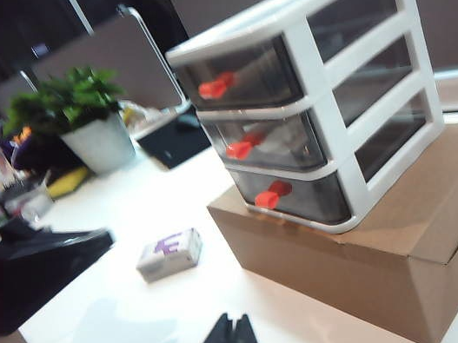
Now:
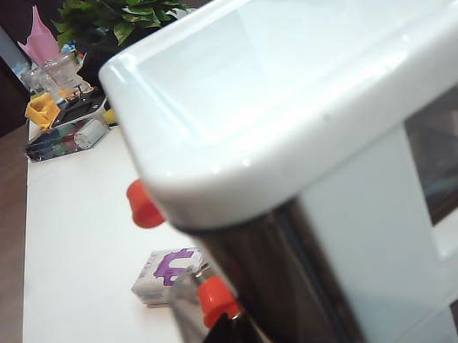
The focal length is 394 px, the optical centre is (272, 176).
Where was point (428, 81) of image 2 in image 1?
[320, 4]
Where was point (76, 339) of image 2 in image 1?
[87, 324]
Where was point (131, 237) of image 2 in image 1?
[113, 256]
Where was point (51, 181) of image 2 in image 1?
hidden
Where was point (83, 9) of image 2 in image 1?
[33, 97]
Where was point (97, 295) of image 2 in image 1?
[96, 295]
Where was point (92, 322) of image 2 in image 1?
[99, 310]
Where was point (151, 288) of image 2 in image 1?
[154, 261]
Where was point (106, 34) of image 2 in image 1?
[55, 116]
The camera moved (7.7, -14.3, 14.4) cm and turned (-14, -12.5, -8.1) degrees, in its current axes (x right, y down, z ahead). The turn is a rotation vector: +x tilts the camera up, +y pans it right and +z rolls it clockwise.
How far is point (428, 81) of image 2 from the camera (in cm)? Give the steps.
Match in image 1: (320, 4)
Lens distortion: small
Without the rotation = (320, 4) rotated by (14, 12.5, 8.1) degrees = (465, -126)
Parallax in y = -126 − 81 = -207 px
Pixels from centre = -126 − 176 = -302 px
Depth = (focal length × move down − pixels from centre × move ahead) / parallax = (394 × (-14.3) − (-302) × 14.4) / (-207) = (-5634.2 − (-4348.8)) / (-207) = -1285.4 / (-207) = 6.2 cm
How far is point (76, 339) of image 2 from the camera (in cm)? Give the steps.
Match in image 1: (87, 324)
Lens distortion: small
Without the rotation = (87, 324) rotated by (14, 12.5, 8.1) degrees = (180, 197)
Parallax in y = 197 − 339 = -142 px
Pixels from centre = 197 − 176 = 21 px
Depth = (focal length × move down − pixels from centre × move ahead) / parallax = (394 × (-14.3) − 21 × 14.4) / (-142) = (-5634.2 − 302.4) / (-142) = -5936.6 / (-142) = 41.8 cm
